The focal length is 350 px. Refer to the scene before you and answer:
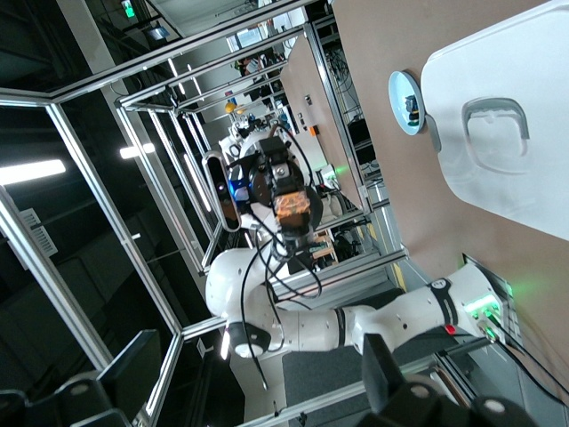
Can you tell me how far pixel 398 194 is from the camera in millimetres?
1427

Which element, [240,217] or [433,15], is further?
[433,15]

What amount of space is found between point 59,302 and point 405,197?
4.054 ft

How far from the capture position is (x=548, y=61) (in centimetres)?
31.3

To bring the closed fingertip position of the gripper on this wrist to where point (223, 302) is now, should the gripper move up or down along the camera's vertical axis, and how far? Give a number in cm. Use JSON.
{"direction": "down", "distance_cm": 14.4}

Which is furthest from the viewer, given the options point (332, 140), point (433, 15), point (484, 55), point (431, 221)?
point (332, 140)

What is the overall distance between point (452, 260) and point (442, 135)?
0.703 metres

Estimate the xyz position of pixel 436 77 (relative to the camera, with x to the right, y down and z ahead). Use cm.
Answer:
(22.1, -20.1, 50.1)

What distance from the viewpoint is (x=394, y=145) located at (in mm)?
1249

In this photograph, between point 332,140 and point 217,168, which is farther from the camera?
point 332,140

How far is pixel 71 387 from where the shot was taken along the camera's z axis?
0.106m

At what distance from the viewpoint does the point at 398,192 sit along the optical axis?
1.416m

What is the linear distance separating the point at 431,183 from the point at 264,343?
0.682 meters

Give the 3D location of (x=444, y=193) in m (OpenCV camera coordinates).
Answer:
(0.455, -0.062, 0.991)

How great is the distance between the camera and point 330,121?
238.6 centimetres

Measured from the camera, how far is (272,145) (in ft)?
1.306

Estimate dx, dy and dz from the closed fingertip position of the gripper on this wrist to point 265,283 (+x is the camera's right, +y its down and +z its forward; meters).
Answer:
(-0.040, 0.104, 0.661)

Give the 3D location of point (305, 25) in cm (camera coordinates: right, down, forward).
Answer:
(11.0, -111.4, 201.0)

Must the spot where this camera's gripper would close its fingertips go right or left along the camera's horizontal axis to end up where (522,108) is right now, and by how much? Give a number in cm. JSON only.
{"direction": "right", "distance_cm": 26.3}

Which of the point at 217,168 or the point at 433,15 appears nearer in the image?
the point at 217,168

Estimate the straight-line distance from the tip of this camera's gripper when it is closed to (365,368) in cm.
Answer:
5.0

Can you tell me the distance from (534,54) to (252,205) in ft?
1.182

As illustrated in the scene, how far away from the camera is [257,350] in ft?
2.767

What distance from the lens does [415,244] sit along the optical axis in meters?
1.446

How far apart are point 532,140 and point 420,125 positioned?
1.974 feet

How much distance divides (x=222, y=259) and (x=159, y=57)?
38.05 inches

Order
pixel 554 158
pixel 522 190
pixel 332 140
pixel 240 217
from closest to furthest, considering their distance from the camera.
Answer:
pixel 554 158 < pixel 522 190 < pixel 240 217 < pixel 332 140
